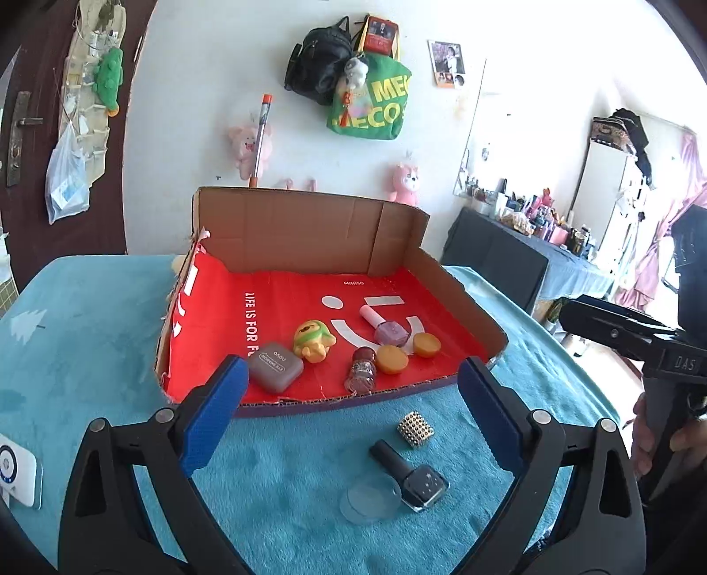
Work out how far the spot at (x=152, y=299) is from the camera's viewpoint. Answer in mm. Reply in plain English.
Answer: About 304 mm.
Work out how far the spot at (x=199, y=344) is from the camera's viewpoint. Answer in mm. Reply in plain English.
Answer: About 241 mm.
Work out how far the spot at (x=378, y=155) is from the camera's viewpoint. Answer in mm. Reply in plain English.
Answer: About 1211 mm.
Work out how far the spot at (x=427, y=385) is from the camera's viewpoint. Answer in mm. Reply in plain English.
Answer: About 253 mm.
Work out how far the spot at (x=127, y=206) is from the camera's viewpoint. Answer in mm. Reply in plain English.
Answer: About 987 mm.
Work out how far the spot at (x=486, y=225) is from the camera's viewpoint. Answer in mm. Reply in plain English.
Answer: About 1279 mm.
